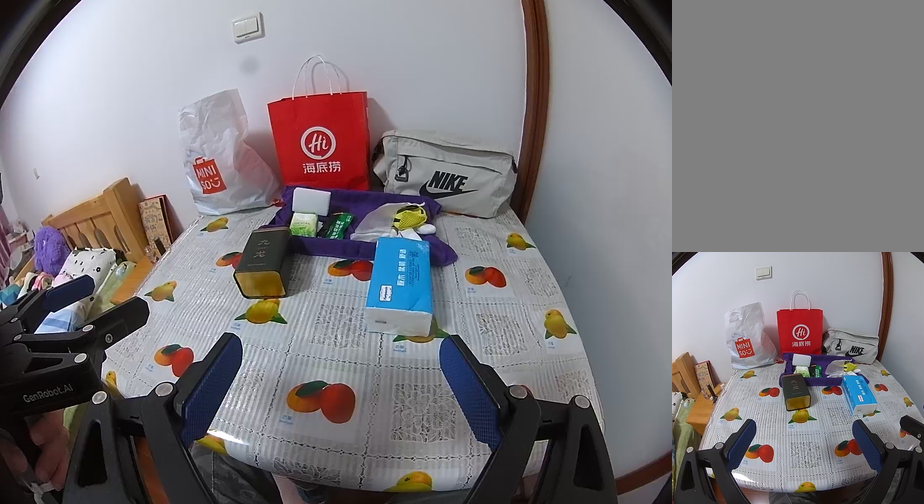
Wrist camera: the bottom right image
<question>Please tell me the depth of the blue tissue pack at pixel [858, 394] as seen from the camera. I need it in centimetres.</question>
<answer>~35.8 cm.</answer>
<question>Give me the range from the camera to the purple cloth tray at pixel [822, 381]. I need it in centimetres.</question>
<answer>~47.4 cm.</answer>
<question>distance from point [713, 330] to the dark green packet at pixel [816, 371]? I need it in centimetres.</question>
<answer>~71.1 cm.</answer>
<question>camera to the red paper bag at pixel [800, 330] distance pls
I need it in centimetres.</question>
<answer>~57.8 cm.</answer>
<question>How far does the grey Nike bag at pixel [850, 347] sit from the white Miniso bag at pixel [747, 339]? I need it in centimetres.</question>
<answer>~52.7 cm.</answer>
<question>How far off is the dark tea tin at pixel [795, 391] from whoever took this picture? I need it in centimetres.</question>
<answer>~37.3 cm.</answer>
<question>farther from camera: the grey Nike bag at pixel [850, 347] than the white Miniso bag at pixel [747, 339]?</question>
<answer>Yes.</answer>
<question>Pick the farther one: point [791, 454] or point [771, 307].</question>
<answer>Point [771, 307].</answer>
